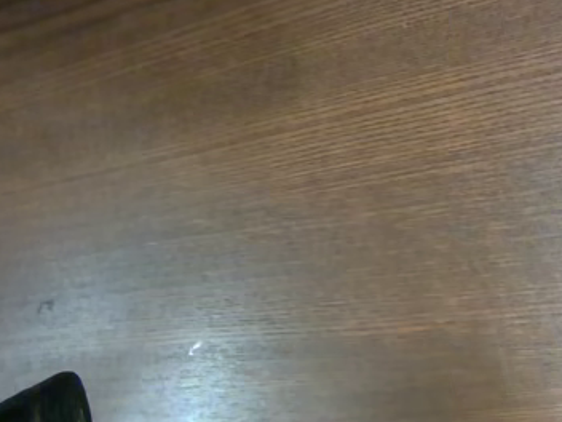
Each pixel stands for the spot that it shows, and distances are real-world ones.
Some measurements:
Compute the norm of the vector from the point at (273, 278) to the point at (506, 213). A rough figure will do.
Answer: 118mm
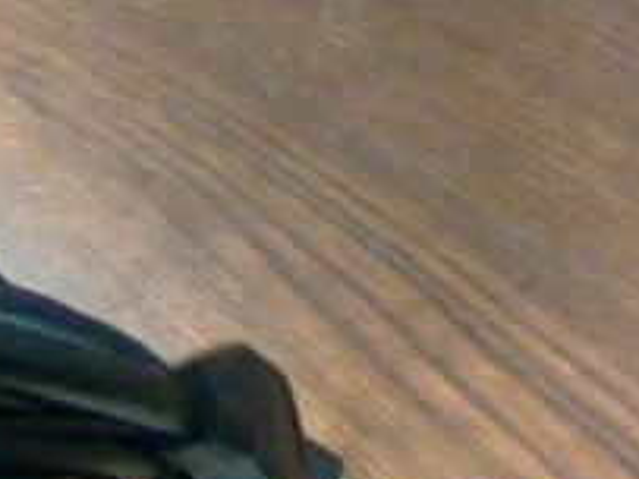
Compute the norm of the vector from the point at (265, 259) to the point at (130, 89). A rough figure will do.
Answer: 77mm
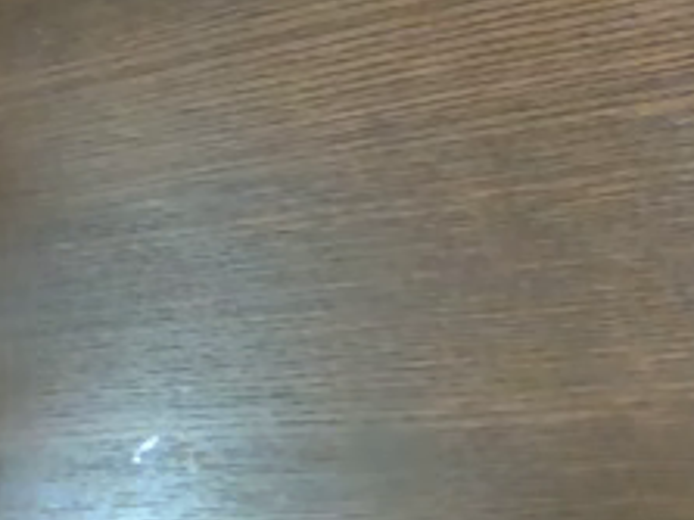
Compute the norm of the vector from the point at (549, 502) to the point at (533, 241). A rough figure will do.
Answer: 73mm
